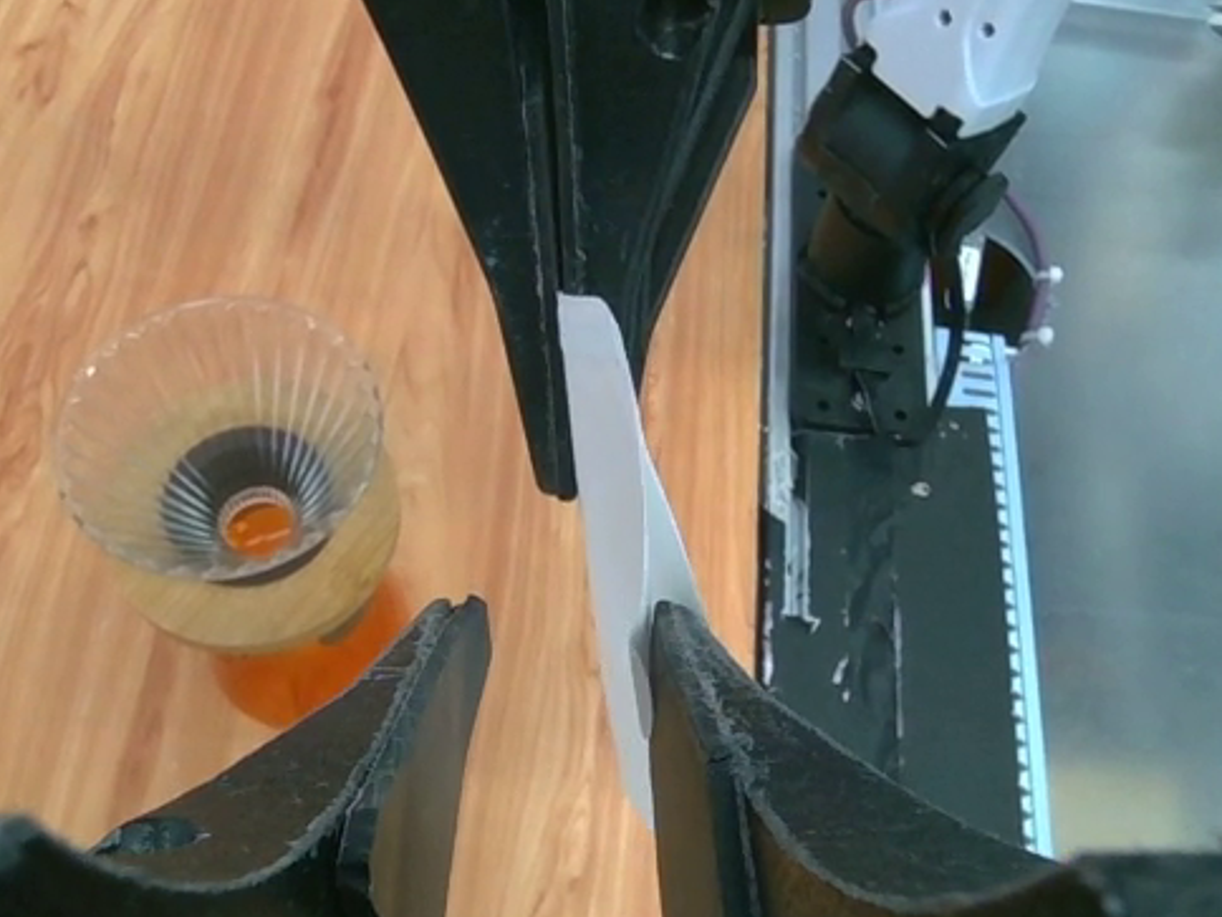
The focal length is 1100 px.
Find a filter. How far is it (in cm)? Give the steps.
Position in the image: (220, 466)
Edge pixels: (195, 301), (255, 650)
Span in pixels = sqrt((255 - 195)^2 + (650 - 301)^2) = 354 px
Real span ≈ 11.3 cm
Distance from the camera = focal length * real span / span in pixels = 1100 * 11.3 / 354 = 35.1 cm
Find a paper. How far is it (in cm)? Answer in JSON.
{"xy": [629, 529], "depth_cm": 15.4}
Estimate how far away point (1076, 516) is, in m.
0.55
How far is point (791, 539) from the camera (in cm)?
53.7
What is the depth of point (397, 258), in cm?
59.5
